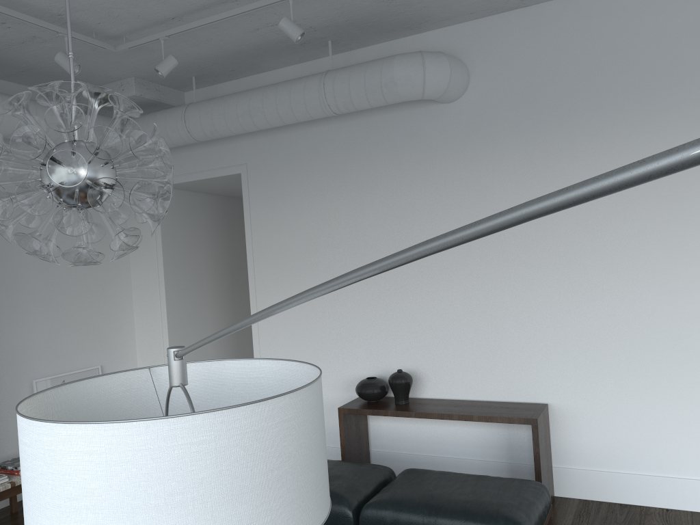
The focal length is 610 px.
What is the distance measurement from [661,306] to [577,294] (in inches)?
18.9

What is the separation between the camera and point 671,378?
3668 millimetres

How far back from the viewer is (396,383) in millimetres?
4182

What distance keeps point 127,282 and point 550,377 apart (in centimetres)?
382

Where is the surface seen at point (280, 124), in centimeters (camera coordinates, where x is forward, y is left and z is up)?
(454, 52, 103)

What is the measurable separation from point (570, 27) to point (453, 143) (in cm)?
103

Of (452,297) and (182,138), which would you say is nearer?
(452,297)

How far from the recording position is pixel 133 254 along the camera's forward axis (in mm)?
5683

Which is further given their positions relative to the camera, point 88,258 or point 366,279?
point 366,279

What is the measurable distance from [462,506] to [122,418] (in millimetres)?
2152

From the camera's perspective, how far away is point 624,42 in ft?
12.2

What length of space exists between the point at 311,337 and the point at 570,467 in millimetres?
2084

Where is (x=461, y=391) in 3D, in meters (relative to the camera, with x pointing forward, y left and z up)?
(4.27, -0.78, -0.91)

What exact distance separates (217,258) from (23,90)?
2.28 meters

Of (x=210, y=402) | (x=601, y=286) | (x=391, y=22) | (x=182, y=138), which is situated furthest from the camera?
(x=182, y=138)

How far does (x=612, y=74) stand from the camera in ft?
12.3

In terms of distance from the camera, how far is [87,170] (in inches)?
62.9

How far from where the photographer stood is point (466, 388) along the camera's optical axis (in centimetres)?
425

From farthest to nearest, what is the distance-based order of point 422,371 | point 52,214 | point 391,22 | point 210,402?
point 422,371
point 391,22
point 52,214
point 210,402

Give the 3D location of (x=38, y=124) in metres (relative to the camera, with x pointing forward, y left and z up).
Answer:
(1.81, 0.93, 0.41)

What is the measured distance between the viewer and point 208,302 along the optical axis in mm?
6048

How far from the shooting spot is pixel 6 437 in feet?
14.9

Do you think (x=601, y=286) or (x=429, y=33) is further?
(x=429, y=33)
